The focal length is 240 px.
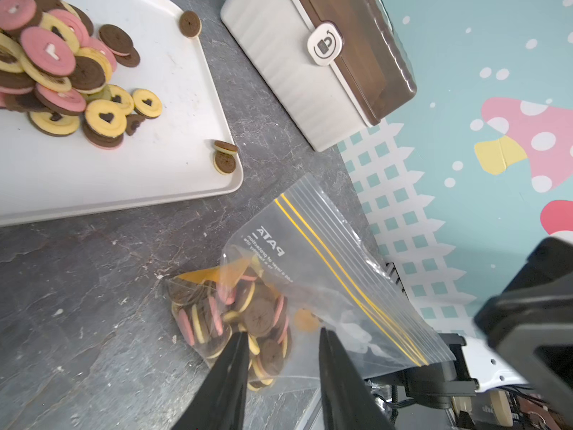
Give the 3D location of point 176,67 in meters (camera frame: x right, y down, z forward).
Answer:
(-0.147, -0.184, 0.312)

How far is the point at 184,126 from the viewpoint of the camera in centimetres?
29.4

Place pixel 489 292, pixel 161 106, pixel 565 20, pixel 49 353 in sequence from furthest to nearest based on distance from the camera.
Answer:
1. pixel 489 292
2. pixel 565 20
3. pixel 161 106
4. pixel 49 353

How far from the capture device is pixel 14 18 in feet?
0.542

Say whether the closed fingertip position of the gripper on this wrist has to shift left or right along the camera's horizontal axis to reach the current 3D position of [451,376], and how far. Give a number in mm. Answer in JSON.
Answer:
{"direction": "right", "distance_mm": 217}

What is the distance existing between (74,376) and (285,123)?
446mm

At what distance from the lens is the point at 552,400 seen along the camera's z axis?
104 mm

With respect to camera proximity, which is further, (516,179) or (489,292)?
(489,292)

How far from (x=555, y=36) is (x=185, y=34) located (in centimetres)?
62.9

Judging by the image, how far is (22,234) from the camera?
167mm

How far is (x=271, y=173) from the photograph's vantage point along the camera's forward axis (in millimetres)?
401

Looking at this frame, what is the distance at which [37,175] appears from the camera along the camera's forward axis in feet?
0.589

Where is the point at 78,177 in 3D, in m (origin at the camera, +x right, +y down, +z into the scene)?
(-0.176, -0.030, 0.199)

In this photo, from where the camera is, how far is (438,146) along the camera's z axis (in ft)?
1.826

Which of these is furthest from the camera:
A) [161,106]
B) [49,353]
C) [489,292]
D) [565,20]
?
[489,292]

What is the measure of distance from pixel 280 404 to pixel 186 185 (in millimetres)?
263

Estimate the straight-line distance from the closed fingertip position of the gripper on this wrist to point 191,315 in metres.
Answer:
0.135

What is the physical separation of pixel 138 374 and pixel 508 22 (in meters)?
0.755

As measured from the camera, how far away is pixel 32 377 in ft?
0.504

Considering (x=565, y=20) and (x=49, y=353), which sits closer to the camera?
(x=49, y=353)

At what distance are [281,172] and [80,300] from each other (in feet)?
1.024

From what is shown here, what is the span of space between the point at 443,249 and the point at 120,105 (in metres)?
0.682

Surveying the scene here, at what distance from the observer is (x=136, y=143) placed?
24.3 centimetres

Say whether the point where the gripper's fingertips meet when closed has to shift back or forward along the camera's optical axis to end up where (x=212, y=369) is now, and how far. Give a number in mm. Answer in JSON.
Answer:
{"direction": "back", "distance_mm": 23}

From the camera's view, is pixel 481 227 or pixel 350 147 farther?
pixel 350 147

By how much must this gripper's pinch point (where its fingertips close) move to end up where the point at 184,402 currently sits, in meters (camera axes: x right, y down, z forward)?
(-0.088, 0.106, 0.117)

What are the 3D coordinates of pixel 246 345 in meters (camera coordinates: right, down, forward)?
(-0.015, 0.046, 0.092)
